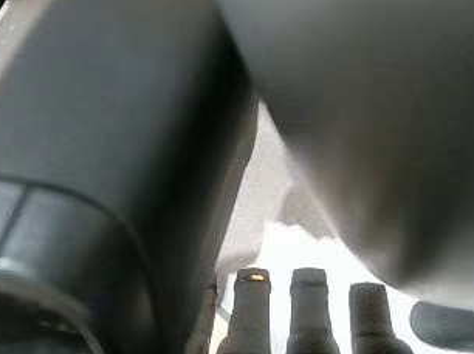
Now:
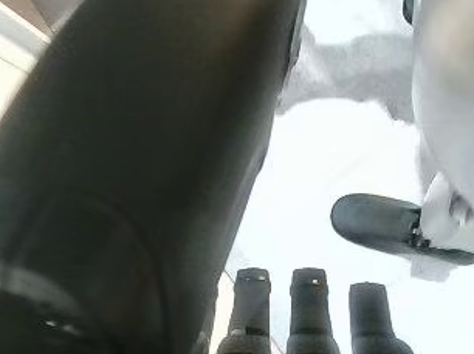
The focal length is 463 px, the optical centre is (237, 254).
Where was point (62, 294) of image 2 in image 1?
on the gripper
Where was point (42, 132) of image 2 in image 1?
on the gripper
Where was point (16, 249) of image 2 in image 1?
on the gripper
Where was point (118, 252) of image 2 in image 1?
on the gripper
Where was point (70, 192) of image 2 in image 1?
on the gripper
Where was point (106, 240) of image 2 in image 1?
on the gripper
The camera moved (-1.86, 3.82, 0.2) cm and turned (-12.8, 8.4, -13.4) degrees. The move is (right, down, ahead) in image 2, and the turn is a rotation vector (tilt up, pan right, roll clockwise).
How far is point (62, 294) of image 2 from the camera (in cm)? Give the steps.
Match in image 1: it moves with the camera, so can't triangulate
Depth by eye ≈ 4.8 cm
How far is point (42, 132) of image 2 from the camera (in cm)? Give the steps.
Match in image 1: it moves with the camera, so can't triangulate
Depth by eye ≈ 5.5 cm
